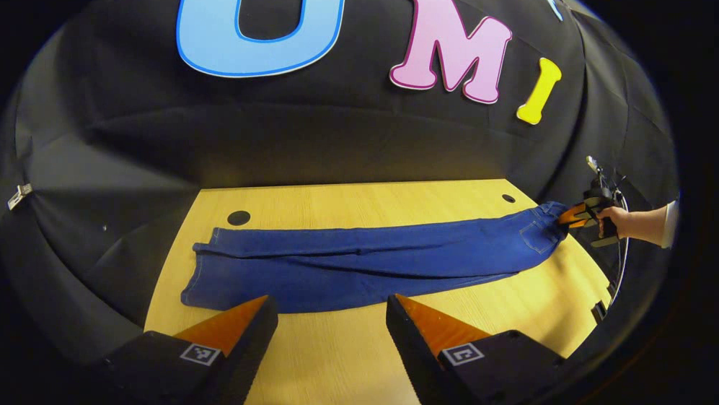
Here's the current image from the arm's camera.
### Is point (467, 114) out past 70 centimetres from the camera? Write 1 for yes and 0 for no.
0

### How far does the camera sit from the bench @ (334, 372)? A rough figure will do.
Roughly 23 centimetres from the viewpoint.

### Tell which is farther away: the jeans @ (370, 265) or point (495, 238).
I'd go with point (495, 238).

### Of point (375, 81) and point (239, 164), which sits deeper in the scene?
I'd go with point (239, 164).

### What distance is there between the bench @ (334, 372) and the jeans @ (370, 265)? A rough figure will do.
My estimate is 23 centimetres.

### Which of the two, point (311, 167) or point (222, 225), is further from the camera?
Point (311, 167) is deeper.

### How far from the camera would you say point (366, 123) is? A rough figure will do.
Maybe 48 centimetres.

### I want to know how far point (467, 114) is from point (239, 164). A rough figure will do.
That's roughly 60 centimetres.

